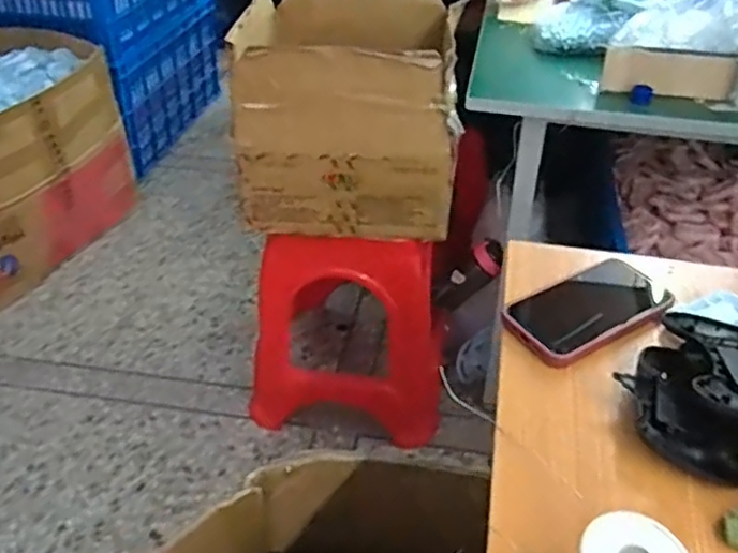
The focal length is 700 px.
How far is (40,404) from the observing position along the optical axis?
158.0 centimetres

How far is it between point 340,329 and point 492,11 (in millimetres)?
845

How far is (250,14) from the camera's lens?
1.205 m

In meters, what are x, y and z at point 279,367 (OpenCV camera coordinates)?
(-0.184, 0.182, 1.487)

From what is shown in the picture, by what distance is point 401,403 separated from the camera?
1511mm

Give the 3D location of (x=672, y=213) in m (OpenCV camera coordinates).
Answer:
(0.677, -0.145, 1.527)

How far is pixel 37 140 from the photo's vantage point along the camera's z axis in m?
1.673

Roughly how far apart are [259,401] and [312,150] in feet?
2.029

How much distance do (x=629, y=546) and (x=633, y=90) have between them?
84.8cm

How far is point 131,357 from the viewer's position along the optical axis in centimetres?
169.7

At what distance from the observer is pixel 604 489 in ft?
1.738

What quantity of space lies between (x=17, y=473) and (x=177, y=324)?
1.582 feet

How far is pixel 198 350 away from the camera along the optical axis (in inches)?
67.35

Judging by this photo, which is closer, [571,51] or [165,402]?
[571,51]

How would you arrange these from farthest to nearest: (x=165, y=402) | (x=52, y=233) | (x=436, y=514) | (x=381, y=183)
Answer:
(x=52, y=233)
(x=165, y=402)
(x=381, y=183)
(x=436, y=514)

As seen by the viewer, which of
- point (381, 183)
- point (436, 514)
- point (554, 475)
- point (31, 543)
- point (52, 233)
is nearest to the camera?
point (554, 475)

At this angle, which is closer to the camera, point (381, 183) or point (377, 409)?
point (381, 183)

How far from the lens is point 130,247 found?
2.040m

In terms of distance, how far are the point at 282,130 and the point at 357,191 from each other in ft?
0.543

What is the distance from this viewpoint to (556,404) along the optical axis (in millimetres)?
595

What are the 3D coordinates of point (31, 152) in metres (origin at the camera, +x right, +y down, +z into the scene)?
(-0.808, -0.304, 1.672)

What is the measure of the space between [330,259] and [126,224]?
1.104m
